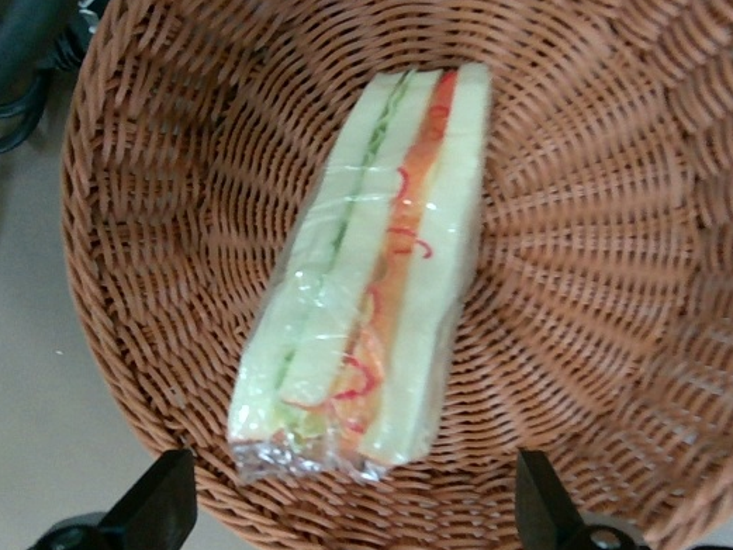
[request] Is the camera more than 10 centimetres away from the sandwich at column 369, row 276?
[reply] yes
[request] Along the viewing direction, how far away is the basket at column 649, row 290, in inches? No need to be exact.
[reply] approx. 8 inches
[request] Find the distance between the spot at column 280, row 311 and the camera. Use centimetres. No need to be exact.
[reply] approx. 15 centimetres
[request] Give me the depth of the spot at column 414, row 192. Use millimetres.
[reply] approx. 171 millimetres
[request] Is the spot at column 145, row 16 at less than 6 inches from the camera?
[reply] no
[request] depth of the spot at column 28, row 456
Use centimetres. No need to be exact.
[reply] approx. 34 centimetres
